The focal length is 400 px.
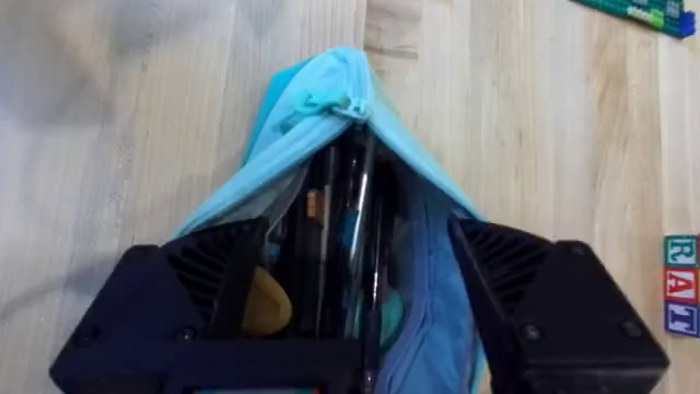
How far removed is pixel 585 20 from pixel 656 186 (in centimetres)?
17.4

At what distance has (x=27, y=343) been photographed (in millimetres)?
214

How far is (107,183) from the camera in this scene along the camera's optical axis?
23.3 cm

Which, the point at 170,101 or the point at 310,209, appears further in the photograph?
the point at 170,101

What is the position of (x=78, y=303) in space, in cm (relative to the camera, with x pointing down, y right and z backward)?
(6.3, -15.4, -22.3)

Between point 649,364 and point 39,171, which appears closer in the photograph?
point 649,364

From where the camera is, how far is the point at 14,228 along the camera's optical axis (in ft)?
0.71

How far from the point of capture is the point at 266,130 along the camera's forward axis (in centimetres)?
23.3

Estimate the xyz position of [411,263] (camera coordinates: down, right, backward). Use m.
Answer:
(0.042, 0.033, -0.234)

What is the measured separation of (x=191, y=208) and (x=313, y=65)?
114mm

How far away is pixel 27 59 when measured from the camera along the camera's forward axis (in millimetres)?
225

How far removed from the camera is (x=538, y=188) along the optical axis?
0.34 m

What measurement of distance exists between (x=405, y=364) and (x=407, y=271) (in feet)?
0.17

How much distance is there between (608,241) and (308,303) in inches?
11.36

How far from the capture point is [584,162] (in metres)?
0.36

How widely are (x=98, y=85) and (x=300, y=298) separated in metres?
0.17

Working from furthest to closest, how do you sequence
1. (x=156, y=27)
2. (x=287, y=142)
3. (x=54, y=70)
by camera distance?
(x=156, y=27) > (x=54, y=70) > (x=287, y=142)

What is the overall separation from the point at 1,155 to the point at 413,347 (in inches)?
9.82

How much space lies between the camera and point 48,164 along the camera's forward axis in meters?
0.22

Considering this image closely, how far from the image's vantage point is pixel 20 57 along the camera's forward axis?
224 mm

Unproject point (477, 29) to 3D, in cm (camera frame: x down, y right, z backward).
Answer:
(-13.6, 10.2, -33.3)

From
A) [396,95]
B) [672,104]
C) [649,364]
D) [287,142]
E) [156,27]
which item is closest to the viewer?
[649,364]

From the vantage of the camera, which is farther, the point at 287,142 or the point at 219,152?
the point at 219,152
